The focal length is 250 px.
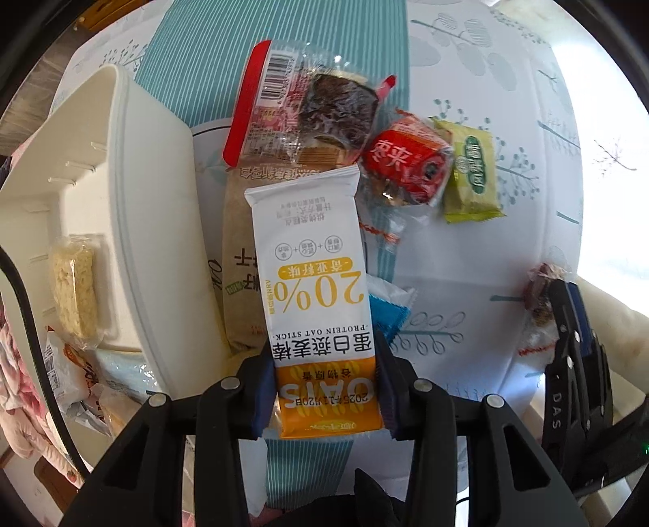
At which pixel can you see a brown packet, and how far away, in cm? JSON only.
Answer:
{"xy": [239, 267], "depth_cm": 14.1}

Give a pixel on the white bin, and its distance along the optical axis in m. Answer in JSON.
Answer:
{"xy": [137, 211], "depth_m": 0.086}

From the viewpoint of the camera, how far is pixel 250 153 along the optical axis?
12.5cm

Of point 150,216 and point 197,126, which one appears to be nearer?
point 150,216

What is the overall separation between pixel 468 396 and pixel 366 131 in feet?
0.752

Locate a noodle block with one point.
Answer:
(75, 292)

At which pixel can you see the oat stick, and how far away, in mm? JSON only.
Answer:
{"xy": [312, 292], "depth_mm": 93}

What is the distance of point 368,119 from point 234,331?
0.491 ft

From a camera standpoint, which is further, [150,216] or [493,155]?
[493,155]

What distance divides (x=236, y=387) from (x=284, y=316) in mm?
32

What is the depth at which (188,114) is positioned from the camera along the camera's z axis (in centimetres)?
13.3

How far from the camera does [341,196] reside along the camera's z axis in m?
0.096

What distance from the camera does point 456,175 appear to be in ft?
0.417

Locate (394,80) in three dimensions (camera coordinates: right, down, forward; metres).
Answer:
(0.043, -0.117, 0.112)

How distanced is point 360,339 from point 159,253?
10.1 cm

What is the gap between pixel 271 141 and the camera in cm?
12.4

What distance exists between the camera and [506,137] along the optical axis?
132mm

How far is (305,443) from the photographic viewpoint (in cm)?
19.3

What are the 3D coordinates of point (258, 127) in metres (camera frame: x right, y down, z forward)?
(-0.036, -0.083, 0.119)

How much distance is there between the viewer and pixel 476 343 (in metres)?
0.169
